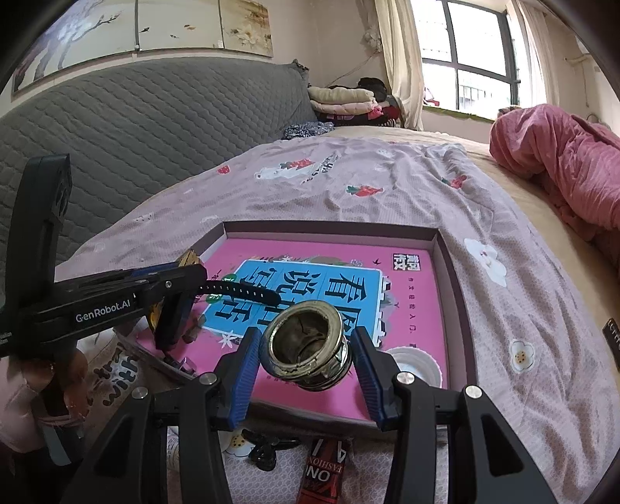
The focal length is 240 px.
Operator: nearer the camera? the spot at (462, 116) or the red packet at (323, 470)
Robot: the red packet at (323, 470)
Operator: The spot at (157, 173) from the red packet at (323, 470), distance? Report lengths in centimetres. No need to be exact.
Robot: 87 centimetres
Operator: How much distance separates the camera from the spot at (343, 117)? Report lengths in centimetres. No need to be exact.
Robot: 155 centimetres
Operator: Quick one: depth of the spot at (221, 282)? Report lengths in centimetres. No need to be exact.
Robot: 23 centimetres
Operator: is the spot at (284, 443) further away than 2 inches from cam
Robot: yep
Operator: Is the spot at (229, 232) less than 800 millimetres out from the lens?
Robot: yep
